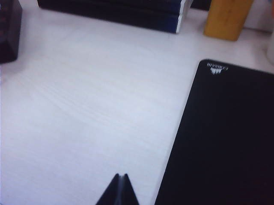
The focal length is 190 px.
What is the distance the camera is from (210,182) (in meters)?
0.169

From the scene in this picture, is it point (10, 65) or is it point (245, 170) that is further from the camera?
point (10, 65)

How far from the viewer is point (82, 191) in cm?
16.7

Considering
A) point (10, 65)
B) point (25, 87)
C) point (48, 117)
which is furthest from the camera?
point (10, 65)

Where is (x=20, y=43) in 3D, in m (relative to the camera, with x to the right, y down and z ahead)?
(-0.193, -0.095, 0.318)

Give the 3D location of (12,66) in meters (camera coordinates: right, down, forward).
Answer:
(-0.181, -0.051, 0.279)

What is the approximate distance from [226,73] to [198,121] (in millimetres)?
100

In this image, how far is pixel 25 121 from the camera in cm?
21.6

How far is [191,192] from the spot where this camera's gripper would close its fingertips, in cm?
9.4

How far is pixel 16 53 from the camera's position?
0.954 ft

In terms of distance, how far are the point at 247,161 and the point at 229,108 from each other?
0.066 metres

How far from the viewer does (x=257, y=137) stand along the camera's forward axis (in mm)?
201

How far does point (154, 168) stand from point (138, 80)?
12.3cm

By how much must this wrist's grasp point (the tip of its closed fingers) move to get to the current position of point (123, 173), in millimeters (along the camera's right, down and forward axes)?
(-5, 28, 82)

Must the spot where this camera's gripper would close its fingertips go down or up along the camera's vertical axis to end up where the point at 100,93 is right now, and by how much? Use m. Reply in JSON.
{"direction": "up", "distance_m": 0.047}

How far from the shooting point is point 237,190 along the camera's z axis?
166mm

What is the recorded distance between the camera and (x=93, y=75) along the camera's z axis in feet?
0.884

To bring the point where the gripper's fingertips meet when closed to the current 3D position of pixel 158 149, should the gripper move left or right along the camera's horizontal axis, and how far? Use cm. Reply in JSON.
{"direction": "right", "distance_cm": 2.8}

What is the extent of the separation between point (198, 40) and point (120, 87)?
17.1 centimetres

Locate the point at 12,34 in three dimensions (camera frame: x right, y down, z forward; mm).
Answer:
(-194, -104, 298)

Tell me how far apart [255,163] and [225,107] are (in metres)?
0.069

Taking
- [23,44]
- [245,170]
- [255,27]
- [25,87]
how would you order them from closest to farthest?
[245,170], [25,87], [23,44], [255,27]

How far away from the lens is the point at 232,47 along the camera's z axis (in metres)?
0.322

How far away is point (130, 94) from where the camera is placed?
245mm

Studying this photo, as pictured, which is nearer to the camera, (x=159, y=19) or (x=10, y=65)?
(x=10, y=65)

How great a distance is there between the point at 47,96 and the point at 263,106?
0.851 ft

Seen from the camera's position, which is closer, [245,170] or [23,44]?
[245,170]
